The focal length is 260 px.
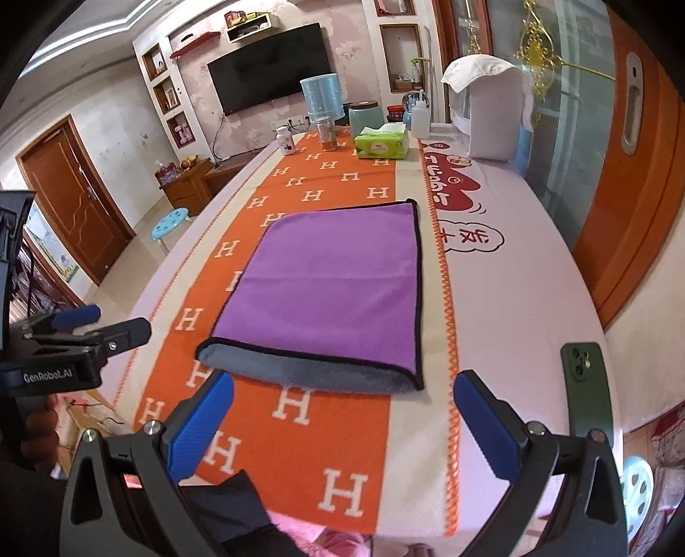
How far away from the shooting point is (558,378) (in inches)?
8.81

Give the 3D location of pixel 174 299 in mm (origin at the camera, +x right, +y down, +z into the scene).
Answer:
(-329, 10, 436)

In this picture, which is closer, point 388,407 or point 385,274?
point 388,407

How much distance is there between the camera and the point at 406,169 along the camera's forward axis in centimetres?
58.2

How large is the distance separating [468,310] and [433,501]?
23.4 cm

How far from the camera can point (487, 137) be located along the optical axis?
51.3 cm

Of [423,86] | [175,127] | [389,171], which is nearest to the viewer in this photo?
[389,171]

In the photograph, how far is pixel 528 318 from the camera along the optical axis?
284 mm

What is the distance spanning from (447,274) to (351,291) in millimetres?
141

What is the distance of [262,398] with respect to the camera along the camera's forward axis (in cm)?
28.6

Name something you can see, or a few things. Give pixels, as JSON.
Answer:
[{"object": "dark green phone", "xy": [587, 381]}]

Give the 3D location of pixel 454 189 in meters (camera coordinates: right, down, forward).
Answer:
(0.240, -0.228, 0.500)

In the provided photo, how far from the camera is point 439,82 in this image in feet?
4.58

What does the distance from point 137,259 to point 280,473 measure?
119.38 inches

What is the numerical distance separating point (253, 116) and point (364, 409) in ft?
8.76

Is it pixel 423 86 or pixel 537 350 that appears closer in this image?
pixel 537 350

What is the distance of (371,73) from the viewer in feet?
5.18

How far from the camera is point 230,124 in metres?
2.04
